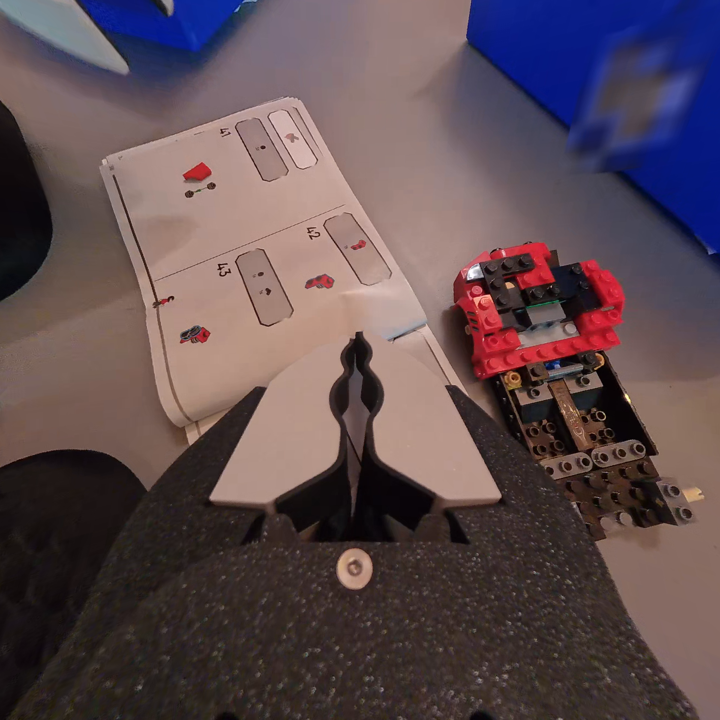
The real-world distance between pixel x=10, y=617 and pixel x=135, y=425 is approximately 7.2 cm.
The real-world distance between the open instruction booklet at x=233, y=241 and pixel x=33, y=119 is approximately 18.1 cm.
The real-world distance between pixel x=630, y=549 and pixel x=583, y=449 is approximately 4.4 cm.
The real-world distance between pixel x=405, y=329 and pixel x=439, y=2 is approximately 28.4 cm.
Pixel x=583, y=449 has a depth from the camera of 12.9 cm.
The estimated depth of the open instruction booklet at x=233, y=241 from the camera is 17.3 cm.
